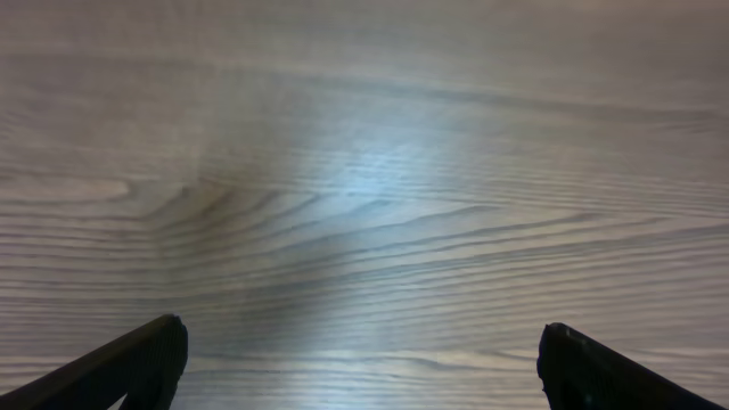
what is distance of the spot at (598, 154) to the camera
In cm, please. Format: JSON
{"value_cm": 31.9}
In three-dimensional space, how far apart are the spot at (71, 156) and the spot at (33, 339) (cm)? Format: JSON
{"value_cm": 12.7}
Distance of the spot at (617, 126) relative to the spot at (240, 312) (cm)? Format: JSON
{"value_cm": 35.0}
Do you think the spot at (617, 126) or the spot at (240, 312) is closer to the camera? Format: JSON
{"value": "spot at (240, 312)"}
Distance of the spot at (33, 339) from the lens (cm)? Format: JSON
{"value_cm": 24.9}
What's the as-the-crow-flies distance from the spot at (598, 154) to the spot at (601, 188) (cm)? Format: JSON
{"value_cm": 3.0}
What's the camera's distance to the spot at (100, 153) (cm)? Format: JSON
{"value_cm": 25.4}
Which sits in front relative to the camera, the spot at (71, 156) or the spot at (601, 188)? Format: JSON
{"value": "spot at (71, 156)"}
